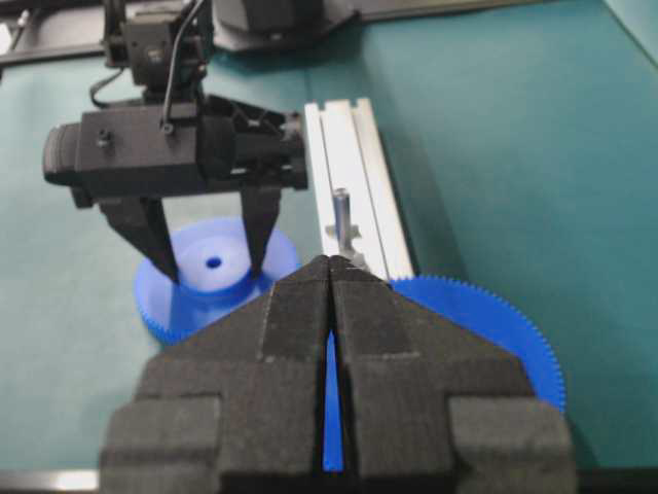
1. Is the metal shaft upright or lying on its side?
Upright
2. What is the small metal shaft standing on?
The silver metal rail
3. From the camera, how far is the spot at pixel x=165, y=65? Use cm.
39.4 cm
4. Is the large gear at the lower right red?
No, the large gear at the lower right is blue.
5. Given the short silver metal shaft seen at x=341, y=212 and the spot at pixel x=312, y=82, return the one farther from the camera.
the spot at pixel x=312, y=82
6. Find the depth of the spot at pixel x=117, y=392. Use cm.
45.4 cm
